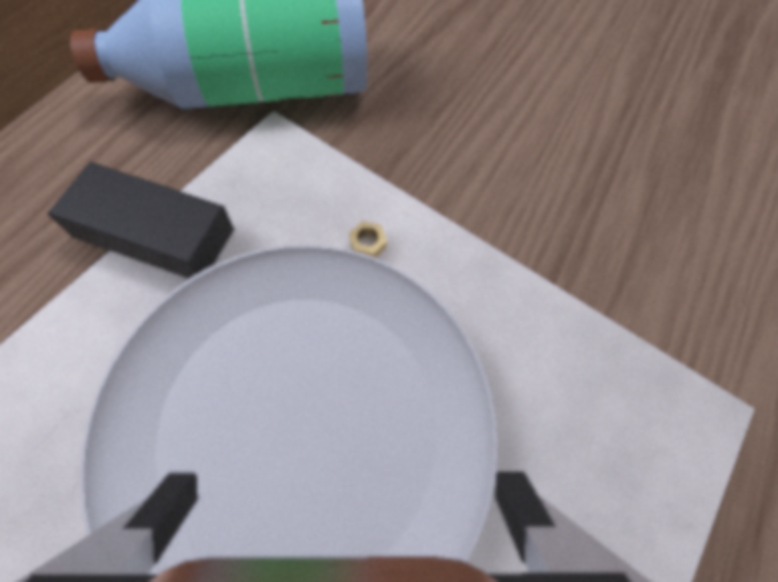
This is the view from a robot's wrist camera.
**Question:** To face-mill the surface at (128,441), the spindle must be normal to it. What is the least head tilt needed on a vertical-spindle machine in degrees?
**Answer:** ~30°

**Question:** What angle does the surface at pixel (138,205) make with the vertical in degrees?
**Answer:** ~90°

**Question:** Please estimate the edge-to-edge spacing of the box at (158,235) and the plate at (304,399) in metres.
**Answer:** ~0.005 m

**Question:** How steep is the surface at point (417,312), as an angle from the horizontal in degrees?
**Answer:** ~35°

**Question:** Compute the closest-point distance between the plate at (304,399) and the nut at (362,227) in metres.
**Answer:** ~0.010 m

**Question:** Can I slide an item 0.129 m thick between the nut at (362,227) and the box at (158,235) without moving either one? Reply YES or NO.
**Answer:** NO

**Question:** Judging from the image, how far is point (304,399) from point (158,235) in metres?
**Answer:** ~0.113 m

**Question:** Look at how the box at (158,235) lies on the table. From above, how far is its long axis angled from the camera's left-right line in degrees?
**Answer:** ~19°

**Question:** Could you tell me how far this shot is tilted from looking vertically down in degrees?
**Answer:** ~25°

